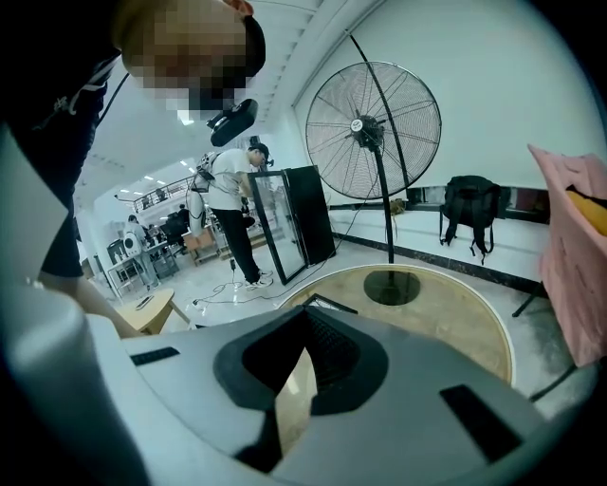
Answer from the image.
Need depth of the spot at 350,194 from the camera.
About 33.5in from the camera.
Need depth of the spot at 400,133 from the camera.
About 21.3in from the camera.
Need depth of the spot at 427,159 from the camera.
About 19.0in from the camera.
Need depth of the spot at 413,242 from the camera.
About 47.4in from the camera.
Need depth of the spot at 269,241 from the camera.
About 51.0in from the camera.
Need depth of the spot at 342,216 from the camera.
About 84.2in from the camera.
